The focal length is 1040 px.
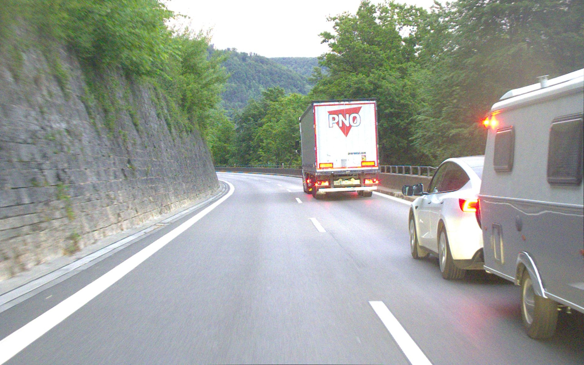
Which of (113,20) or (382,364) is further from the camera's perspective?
(113,20)

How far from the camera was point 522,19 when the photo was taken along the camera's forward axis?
203 feet

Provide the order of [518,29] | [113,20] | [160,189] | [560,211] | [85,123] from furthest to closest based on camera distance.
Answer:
[518,29], [160,189], [113,20], [85,123], [560,211]

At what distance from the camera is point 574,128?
25.1 ft

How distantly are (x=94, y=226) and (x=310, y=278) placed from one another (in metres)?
7.60

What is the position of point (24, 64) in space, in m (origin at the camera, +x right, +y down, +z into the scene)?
(-4.65, -1.99, 18.24)

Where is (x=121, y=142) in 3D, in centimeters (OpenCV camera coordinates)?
(-442, -94, 2735)

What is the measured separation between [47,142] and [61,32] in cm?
417

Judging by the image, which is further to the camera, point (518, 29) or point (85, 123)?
point (518, 29)

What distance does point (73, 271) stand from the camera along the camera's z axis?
51.5ft

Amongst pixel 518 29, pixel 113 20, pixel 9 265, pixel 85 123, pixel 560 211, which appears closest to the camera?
pixel 560 211

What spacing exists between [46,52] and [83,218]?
12.1 feet

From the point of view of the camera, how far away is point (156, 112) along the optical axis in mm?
38552

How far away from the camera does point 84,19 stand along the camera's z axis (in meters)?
23.7

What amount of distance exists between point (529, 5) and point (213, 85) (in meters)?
19.2

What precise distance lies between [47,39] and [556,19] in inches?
1987

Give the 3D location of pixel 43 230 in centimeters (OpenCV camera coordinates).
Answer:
(-388, 81, 1636)

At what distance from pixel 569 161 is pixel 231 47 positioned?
2101 inches

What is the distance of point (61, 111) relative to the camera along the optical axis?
2064 cm

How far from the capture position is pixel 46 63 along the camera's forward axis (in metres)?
20.5

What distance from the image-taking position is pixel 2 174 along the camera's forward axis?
15.0 metres

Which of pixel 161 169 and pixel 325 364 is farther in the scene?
pixel 161 169

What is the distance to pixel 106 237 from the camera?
2123cm
